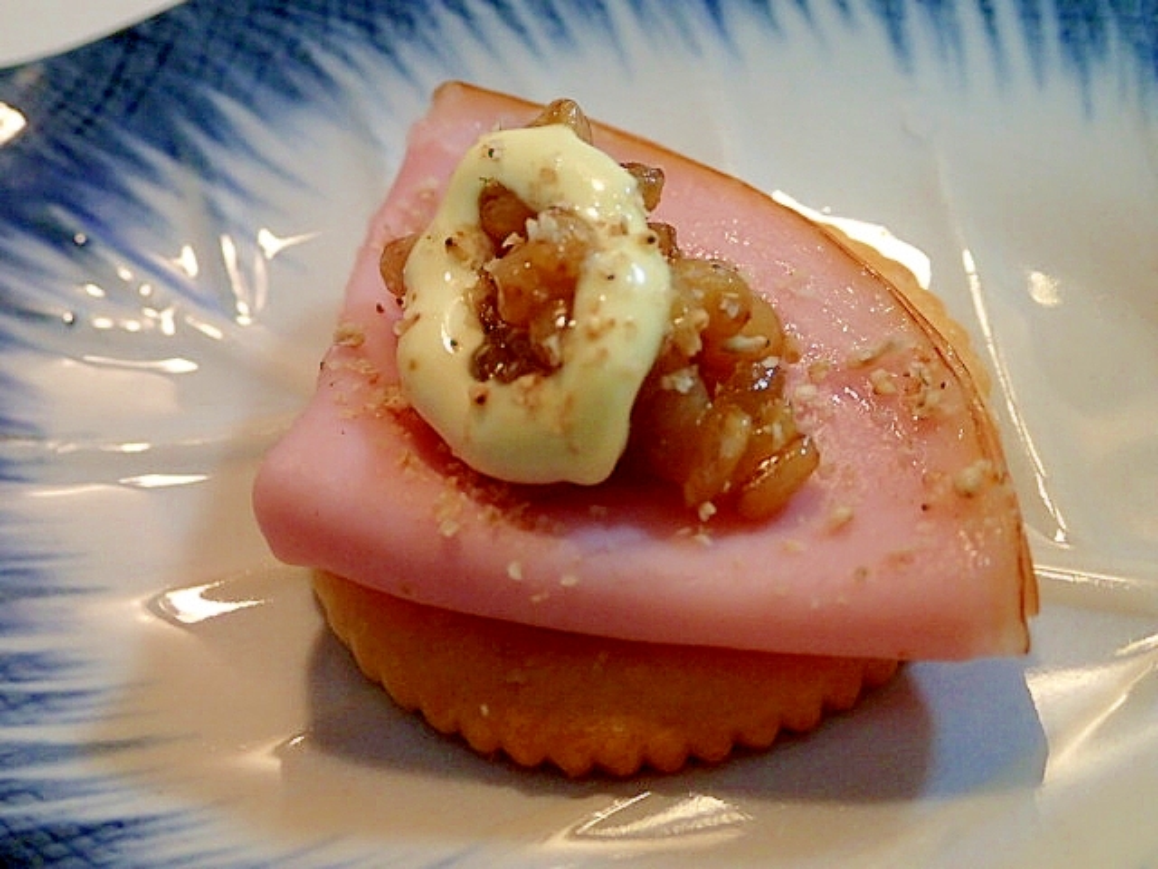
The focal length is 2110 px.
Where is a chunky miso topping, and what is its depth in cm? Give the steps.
Position in the image: (588, 324)
Endpoints: (447, 194), (802, 484)
Size in pixels = sqrt((802 - 447)^2 + (484 - 194)^2) = 458 px
Physical size ≈ 3.0 cm
Distance from the camera = focal length * physical size / size in pixels = 2110 * 3.0 / 458 = 13.8 cm
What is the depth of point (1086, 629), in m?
0.152
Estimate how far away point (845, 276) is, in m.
0.153
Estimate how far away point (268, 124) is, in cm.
18.8
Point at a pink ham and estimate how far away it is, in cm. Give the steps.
Position in the image: (634, 540)
Endpoints: (303, 415), (1014, 507)
Size in pixels = sqrt((1014 - 303)^2 + (507 - 415)^2) = 717 px
Physical size ≈ 4.8 cm
Distance from the camera = focal length * physical size / size in pixels = 2110 * 4.8 / 717 = 14.1 cm
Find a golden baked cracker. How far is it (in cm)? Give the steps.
Position in the image: (585, 687)
Endpoints: (335, 632), (883, 681)
Size in pixels = sqrt((883 - 335)^2 + (681 - 632)^2) = 550 px
Physical size ≈ 3.8 cm
Distance from the camera = focal length * physical size / size in pixels = 2110 * 3.8 / 550 = 14.6 cm
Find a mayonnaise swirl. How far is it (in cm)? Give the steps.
Position in the image: (594, 335)
Endpoints: (522, 480), (554, 125)
Size in pixels = sqrt((554 - 522)^2 + (480 - 125)^2) = 356 px
Physical size ≈ 2.3 cm
Distance from the camera = focal length * physical size / size in pixels = 2110 * 2.3 / 356 = 13.6 cm
